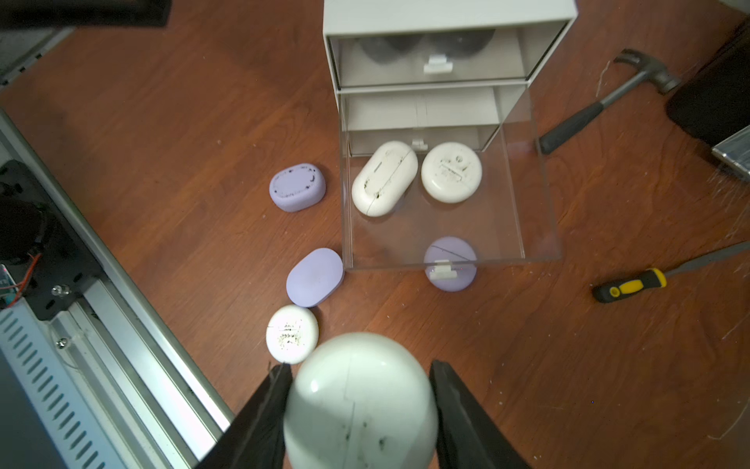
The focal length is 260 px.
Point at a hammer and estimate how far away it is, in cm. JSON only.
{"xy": [652, 70], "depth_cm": 29.3}
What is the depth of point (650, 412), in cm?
22.8
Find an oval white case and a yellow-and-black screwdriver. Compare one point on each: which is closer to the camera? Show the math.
Oval white case: pixel (384, 179), depth ≈ 21.1 cm
Yellow-and-black screwdriver: pixel (615, 290), depth ≈ 23.8 cm
Compare the depths: 21.1 < 23.8
Closer to the camera: oval white case
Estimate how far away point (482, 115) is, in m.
0.250
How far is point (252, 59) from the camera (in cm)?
33.1
